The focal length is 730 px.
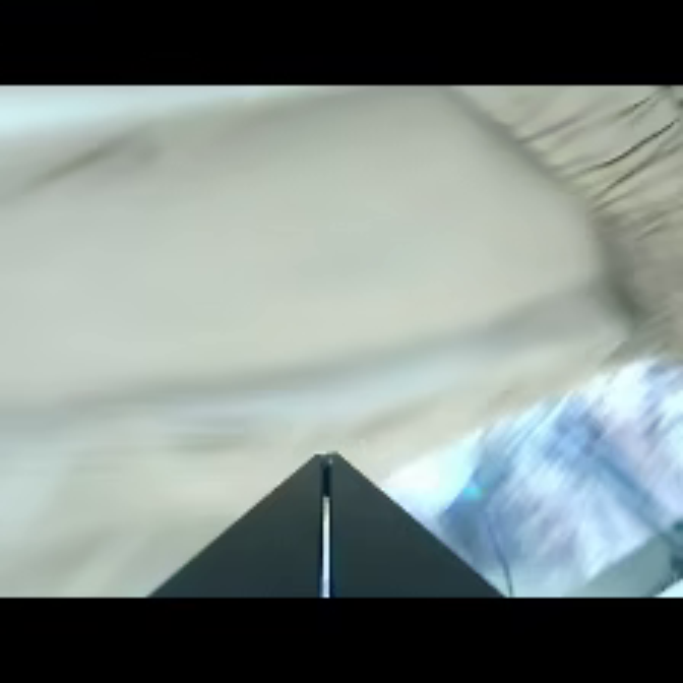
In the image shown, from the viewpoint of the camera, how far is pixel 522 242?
9.50 inches

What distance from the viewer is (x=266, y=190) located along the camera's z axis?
0.222m

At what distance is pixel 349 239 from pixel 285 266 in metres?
0.022

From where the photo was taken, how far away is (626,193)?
0.793 ft

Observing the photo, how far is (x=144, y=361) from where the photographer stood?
23.5 centimetres

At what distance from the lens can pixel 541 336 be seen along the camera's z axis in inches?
10.00

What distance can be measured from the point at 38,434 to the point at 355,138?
0.459ft

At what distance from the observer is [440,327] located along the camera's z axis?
9.69 inches

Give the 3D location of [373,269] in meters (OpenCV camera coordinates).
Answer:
(0.018, -0.027, 0.236)

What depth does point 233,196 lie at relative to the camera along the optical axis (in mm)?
221

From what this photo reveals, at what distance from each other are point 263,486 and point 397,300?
0.081m

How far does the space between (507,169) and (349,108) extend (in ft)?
0.181

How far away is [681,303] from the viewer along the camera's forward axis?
25.7cm

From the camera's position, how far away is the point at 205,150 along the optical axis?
8.40 inches

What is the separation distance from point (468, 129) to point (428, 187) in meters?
0.021

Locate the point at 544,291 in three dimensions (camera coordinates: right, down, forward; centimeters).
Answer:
(7.6, -2.1, 24.8)

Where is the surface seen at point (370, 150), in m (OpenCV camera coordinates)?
(0.016, -0.062, 0.225)

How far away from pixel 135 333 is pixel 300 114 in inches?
3.33
